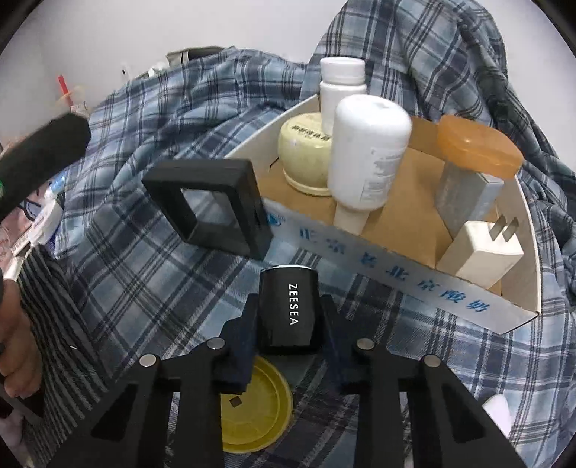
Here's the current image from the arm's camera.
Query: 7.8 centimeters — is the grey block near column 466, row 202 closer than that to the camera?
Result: no
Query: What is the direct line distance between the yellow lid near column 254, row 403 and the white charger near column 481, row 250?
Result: about 13.9 centimeters
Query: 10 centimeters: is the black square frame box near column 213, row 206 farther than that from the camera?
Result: yes
